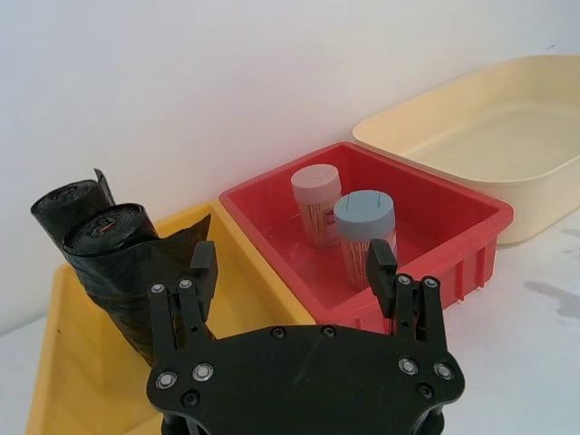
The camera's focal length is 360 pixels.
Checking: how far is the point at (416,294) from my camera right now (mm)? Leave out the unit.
147
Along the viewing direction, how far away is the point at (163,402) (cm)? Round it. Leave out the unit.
9
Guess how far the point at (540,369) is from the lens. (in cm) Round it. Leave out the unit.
24
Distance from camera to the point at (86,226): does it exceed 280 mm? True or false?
false
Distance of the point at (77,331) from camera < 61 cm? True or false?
true
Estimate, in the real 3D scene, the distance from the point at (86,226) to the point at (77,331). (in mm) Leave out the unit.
171
